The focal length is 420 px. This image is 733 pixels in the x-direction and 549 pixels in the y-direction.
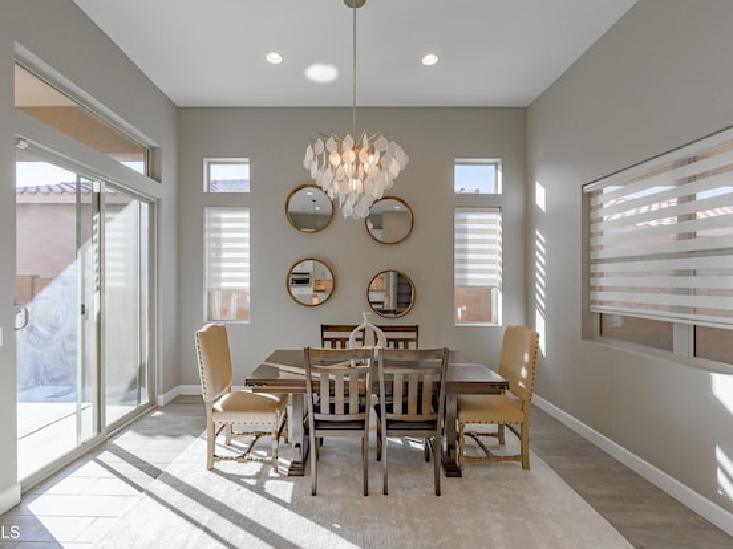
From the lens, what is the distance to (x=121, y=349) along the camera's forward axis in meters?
3.75

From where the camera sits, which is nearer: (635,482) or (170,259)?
(635,482)

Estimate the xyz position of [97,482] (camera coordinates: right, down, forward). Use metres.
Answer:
(-1.77, 1.37, 2.70)

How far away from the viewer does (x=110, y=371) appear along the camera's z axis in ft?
11.7

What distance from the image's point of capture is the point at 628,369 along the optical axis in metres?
3.16

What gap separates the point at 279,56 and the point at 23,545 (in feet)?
12.5

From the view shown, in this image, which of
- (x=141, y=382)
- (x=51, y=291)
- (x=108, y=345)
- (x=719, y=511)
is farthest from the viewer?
(x=141, y=382)

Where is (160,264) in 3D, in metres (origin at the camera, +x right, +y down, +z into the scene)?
(-2.16, -0.10, 4.33)

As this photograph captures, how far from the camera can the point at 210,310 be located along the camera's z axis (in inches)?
191

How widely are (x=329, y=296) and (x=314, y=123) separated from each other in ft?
6.48

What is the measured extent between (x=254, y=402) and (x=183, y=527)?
33.2 inches

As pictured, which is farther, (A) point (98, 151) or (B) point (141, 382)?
(B) point (141, 382)

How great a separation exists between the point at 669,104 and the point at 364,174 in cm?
200

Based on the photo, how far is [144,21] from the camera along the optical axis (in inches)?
125

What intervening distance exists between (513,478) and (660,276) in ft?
5.47

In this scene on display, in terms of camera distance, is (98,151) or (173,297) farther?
(173,297)

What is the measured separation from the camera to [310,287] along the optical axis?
189 inches

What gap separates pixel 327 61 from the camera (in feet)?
12.5

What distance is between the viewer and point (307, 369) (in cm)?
247

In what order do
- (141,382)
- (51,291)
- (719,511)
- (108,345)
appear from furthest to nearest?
1. (141,382)
2. (108,345)
3. (51,291)
4. (719,511)

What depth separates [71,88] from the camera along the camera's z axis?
2955 millimetres

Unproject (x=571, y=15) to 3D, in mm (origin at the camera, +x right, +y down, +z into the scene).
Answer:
(1520, -1932, 3219)

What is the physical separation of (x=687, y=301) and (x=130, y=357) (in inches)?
175
